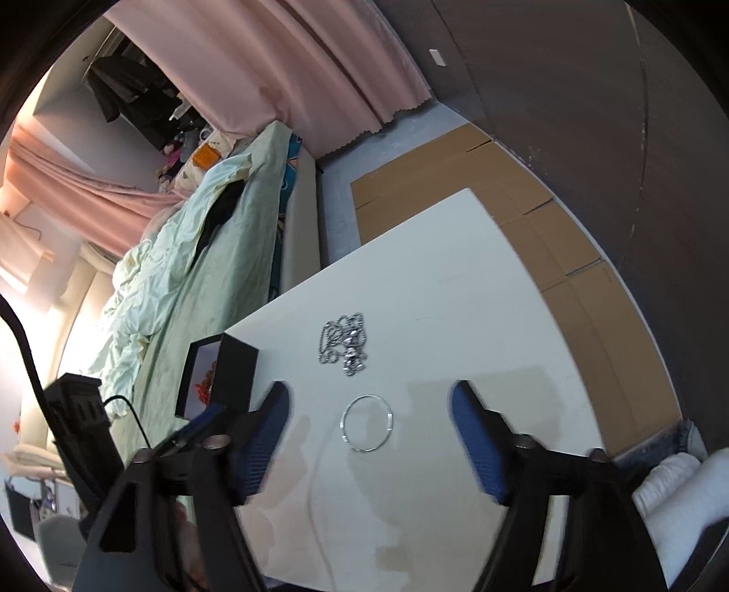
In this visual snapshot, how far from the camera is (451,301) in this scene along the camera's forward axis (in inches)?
9.12

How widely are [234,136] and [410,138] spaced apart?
0.913 metres

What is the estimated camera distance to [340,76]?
1.022 metres

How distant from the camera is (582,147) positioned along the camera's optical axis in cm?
39.7

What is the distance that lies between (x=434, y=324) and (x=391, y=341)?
0.043 meters

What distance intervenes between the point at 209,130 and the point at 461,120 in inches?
58.26

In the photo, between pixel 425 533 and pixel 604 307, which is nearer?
pixel 425 533

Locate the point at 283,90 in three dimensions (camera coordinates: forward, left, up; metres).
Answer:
(1.065, 0.445, 1.162)

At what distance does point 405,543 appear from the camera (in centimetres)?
15.9

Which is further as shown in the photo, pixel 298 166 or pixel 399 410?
pixel 298 166

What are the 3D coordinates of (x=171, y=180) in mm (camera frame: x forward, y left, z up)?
(1594, 1533, 1038)

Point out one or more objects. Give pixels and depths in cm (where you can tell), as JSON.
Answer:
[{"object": "bangle", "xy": [367, 423]}, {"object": "chain", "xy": [345, 344]}, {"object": "box", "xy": [234, 371], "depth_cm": 31.0}]

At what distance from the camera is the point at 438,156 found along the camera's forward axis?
3.376 ft

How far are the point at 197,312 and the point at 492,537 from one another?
2.102 ft

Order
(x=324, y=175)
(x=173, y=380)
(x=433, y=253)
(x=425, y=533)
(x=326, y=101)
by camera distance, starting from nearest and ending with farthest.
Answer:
(x=425, y=533) → (x=433, y=253) → (x=173, y=380) → (x=326, y=101) → (x=324, y=175)

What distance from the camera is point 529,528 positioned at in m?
0.042

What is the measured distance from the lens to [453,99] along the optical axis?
101.2cm

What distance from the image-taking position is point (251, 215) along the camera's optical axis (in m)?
0.684
